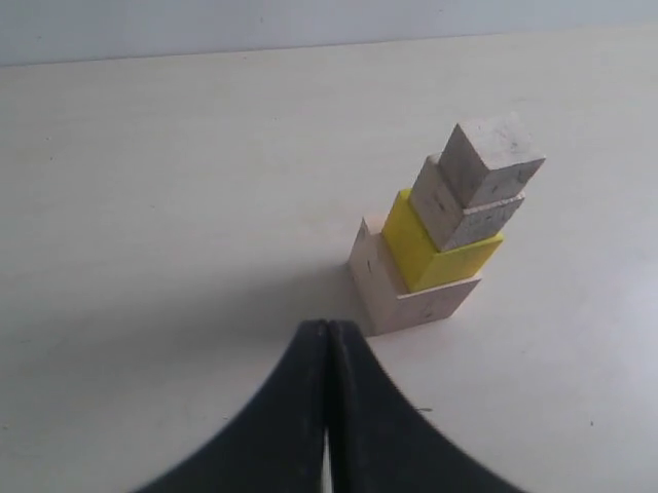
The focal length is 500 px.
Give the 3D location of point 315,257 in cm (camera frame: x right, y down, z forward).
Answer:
(-1.2, 3.3, 50.2)

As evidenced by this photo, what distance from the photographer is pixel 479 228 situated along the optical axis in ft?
1.126

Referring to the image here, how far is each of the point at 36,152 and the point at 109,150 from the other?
0.070 meters

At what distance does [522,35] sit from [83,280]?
69.0 cm

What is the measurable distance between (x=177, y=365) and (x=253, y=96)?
0.339m

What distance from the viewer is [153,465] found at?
381 mm

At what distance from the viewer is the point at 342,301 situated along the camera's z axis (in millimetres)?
479

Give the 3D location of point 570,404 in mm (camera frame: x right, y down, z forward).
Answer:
(214, 159, 451)

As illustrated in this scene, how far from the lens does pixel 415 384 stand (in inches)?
17.42

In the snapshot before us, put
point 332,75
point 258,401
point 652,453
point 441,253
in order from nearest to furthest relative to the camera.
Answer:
1. point 258,401
2. point 441,253
3. point 652,453
4. point 332,75

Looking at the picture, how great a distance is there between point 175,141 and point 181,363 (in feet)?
0.831

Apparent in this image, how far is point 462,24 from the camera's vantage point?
73.2 centimetres

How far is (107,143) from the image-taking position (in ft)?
1.799

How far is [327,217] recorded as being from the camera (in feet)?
1.745

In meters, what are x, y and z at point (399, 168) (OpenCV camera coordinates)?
(0.083, -0.064, 0.585)

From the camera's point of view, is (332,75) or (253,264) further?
(332,75)

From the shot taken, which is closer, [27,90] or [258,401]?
[258,401]

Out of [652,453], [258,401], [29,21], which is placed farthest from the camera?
[29,21]

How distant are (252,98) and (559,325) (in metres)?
0.423

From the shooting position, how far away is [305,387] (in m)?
0.085

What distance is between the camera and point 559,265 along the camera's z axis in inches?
21.11

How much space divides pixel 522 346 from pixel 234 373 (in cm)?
26.5

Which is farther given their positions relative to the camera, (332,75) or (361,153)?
(332,75)
